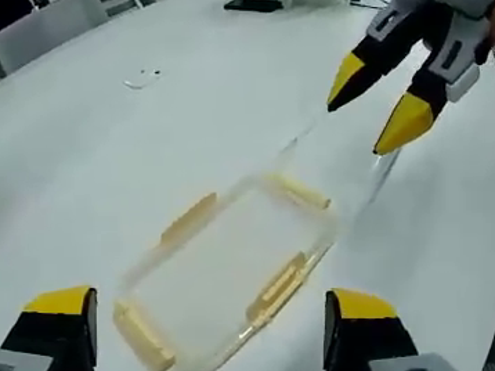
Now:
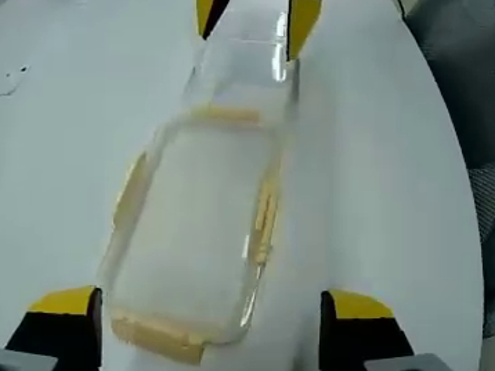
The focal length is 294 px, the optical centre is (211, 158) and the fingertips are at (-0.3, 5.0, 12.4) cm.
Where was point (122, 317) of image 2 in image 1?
[126, 307]
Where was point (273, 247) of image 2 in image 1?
[274, 318]
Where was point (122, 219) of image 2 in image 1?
[170, 237]
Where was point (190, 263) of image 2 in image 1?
[201, 297]
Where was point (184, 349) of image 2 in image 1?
[155, 356]
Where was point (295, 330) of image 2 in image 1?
out of view
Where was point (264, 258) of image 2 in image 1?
[260, 325]
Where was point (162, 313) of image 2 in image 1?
[157, 322]
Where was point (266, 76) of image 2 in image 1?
[357, 171]
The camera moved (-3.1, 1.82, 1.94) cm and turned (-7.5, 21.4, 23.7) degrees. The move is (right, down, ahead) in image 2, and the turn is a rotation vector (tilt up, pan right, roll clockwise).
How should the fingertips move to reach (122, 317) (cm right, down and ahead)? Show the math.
Match in image 1: (126, 307)
Lens distortion: too large to triangulate
Estimated depth: about 16.7 cm
Right of the camera: about -5.9 cm
Down from the camera: about 10.5 cm
From the fingertips = (right, down, depth) - fingertips = (-5.9, 10.5, 16.7) - (-0.3, 5.0, 12.4) = (-5.6, 5.5, 4.3) cm
Between the fingers? no
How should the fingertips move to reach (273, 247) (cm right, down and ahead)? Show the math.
Match in image 1: (274, 318)
Lens distortion: too large to triangulate
Estimated depth: about 19.2 cm
Right of the camera: about 4.2 cm
Down from the camera: about 6.1 cm
From the fingertips = (right, down, depth) - fingertips = (4.2, 6.1, 19.2) - (-0.3, 5.0, 12.4) = (4.5, 1.1, 6.8) cm
Between the fingers? no
